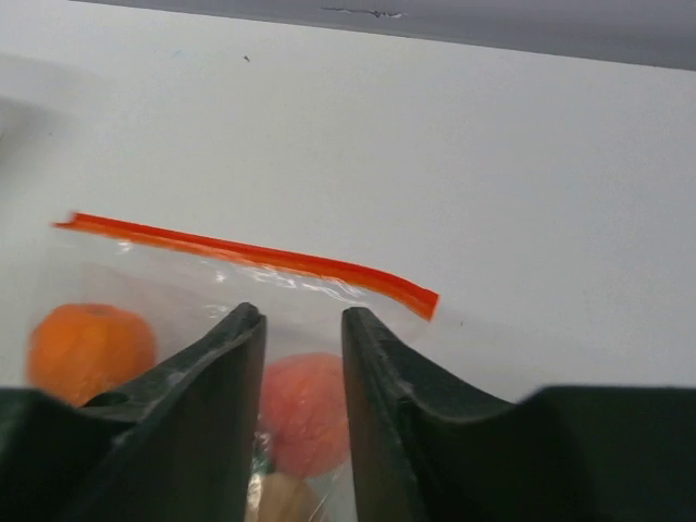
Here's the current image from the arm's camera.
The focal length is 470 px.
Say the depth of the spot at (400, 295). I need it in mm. 369 millimetres.
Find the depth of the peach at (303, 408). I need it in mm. 318 millimetres.
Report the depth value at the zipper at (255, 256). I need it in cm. 38.7 centimetres.
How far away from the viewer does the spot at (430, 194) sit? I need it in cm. 41.8 centimetres.
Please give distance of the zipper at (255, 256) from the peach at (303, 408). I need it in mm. 134 millimetres.
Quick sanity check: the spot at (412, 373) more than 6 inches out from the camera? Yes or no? No.
